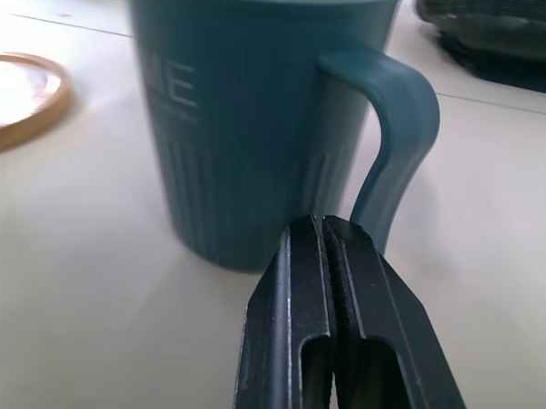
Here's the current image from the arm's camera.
The point at <305, 299> lies at roughly 61 millimeters from the camera.
Relative to the camera, the point at <273, 172> sits at a depth of 102 millimeters.
The depth gap between the point at <333, 130> and the farther point at <255, 242> is 24 millimeters.
